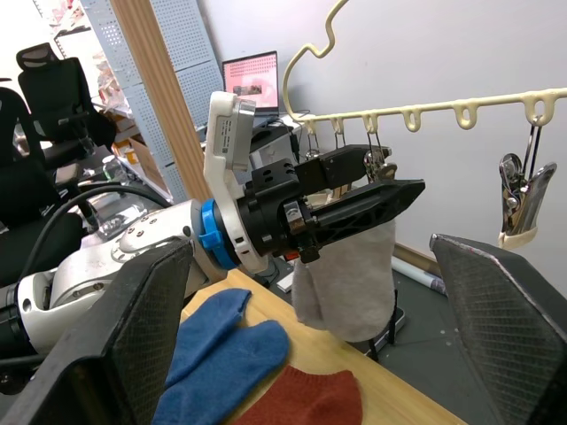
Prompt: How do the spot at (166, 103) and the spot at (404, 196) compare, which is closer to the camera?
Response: spot at (404, 196)

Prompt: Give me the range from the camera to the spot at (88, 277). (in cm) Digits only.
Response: 21.6

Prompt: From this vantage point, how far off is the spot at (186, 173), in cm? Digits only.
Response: 56.6

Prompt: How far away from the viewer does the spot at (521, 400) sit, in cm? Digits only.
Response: 6.7

